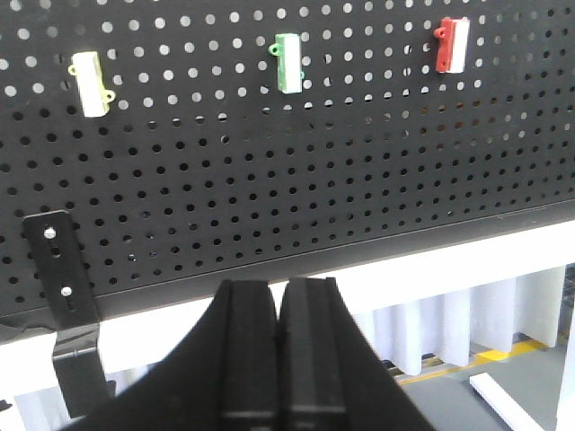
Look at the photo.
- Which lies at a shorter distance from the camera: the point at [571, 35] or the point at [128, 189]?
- Going with the point at [128, 189].
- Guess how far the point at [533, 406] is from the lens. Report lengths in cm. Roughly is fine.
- Depth: 126 cm.
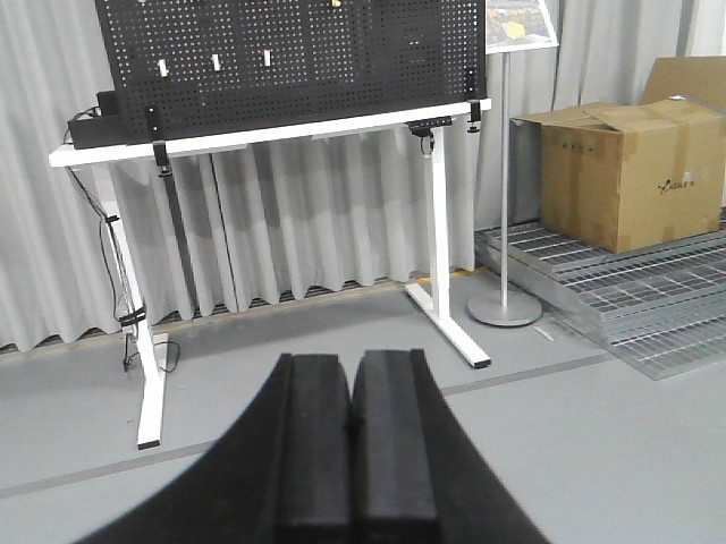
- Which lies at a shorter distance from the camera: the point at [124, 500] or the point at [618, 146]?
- Going with the point at [124, 500].
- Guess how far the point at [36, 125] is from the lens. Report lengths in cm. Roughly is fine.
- Depth: 201 cm.
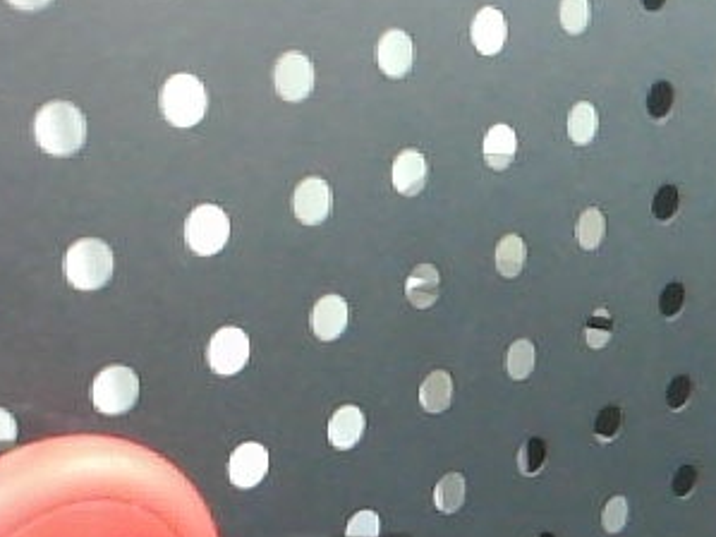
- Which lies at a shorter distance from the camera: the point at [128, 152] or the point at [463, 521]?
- Going with the point at [128, 152].
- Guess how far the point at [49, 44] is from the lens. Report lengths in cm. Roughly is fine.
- Depth: 13 cm.
